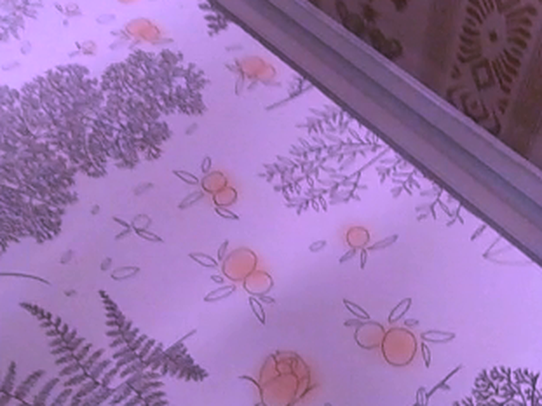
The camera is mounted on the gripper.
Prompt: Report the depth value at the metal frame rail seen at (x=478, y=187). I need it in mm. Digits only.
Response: 270

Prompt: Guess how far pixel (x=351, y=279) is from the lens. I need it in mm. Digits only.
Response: 236

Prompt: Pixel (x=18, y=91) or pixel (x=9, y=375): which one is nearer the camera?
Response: pixel (x=9, y=375)

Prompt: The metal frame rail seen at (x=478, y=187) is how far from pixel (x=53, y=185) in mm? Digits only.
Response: 167

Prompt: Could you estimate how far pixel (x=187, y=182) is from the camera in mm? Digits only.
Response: 262

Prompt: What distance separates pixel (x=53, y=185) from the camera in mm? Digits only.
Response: 265

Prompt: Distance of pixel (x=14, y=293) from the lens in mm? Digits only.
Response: 240

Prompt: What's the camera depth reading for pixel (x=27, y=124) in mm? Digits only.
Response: 283

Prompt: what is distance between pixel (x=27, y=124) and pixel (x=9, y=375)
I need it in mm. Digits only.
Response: 109

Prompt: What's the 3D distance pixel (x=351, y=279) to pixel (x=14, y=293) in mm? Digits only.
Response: 119

